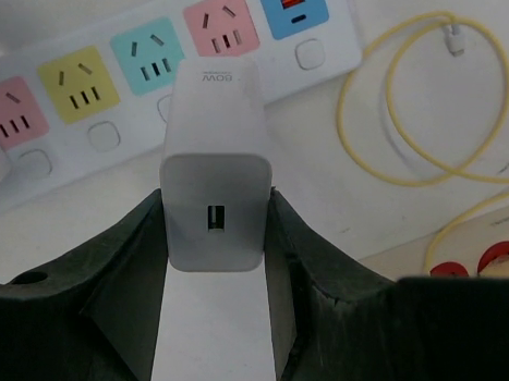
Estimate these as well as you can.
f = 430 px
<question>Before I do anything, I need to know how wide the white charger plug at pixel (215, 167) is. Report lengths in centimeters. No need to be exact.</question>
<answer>3 cm</answer>
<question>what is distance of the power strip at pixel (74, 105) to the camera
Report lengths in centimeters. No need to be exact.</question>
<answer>24 cm</answer>
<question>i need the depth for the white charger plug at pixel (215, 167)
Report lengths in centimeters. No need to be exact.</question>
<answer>12 cm</answer>
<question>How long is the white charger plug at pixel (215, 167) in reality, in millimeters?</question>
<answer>74 mm</answer>
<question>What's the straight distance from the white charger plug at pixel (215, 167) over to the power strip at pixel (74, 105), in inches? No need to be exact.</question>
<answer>6 in</answer>
